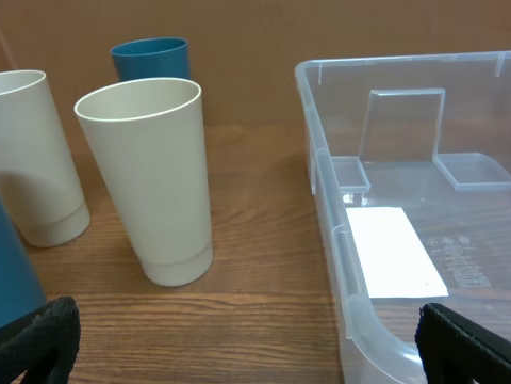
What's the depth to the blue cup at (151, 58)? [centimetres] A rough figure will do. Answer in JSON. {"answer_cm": 37}
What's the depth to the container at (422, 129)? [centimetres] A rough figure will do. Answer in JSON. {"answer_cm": 43}
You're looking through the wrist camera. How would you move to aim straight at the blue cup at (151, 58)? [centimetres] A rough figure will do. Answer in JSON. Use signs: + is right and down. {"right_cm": -11, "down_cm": -4}
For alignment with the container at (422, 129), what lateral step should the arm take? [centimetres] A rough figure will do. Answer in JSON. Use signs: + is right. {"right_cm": 22}
